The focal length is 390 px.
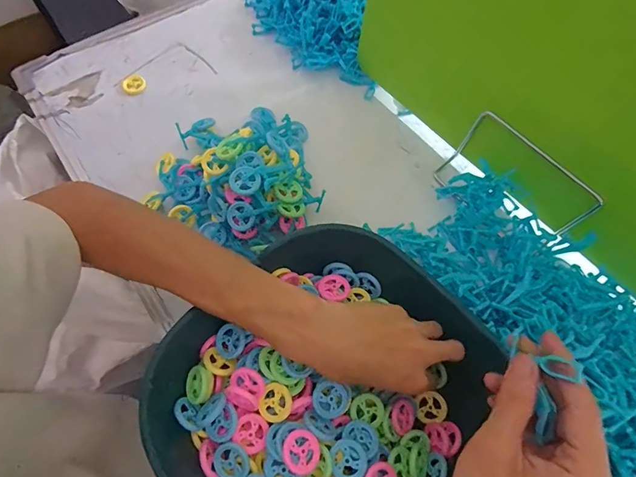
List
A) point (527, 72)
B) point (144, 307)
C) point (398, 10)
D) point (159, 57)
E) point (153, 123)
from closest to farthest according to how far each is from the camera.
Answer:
point (144, 307)
point (153, 123)
point (159, 57)
point (398, 10)
point (527, 72)

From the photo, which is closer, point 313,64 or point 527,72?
point 313,64

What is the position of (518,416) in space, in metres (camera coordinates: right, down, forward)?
(0.114, 0.102, 0.228)

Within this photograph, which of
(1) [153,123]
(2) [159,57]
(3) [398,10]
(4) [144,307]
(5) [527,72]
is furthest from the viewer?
(5) [527,72]

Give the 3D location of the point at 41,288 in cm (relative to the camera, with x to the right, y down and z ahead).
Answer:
(-19.0, 3.5, 25.8)

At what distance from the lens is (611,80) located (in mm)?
755

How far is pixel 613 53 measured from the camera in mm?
740

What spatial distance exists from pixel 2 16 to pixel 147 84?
848mm

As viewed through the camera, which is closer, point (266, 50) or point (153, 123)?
point (153, 123)

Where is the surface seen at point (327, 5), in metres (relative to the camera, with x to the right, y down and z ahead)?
(0.011, -0.322, 0.539)

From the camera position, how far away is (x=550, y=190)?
705 mm

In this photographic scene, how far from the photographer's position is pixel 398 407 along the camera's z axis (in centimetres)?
34.7

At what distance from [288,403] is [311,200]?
20.3 centimetres

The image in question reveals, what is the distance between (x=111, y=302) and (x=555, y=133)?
2.805 ft

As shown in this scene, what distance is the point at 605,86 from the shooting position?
2.492ft

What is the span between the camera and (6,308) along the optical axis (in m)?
0.237

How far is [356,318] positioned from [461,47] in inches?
26.34

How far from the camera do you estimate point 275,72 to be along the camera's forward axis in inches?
21.26

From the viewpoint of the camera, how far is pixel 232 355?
32.3cm

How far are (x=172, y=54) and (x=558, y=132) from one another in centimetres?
74.1

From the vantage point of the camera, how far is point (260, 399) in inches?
12.32

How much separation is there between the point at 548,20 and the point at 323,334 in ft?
2.516
